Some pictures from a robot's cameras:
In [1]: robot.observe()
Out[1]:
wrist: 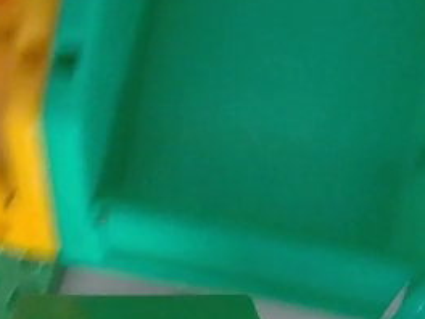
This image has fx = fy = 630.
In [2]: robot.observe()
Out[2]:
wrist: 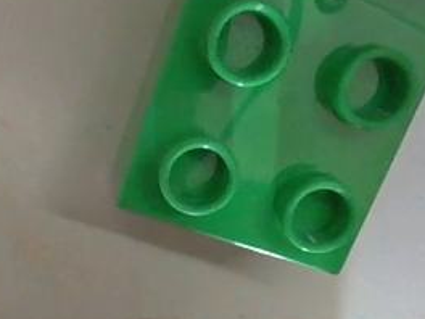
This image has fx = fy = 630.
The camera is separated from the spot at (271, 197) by 3.2 inches.
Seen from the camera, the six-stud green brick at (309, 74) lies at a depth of 3.1 inches.
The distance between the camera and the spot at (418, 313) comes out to 4.4 inches.
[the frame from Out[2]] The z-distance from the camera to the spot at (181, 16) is 2.9 inches.
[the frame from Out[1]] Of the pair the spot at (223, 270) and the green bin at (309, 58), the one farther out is the green bin at (309, 58).
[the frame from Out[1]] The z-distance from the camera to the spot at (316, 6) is 9.2 inches.
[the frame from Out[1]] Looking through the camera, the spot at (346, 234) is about 9.0 inches away.
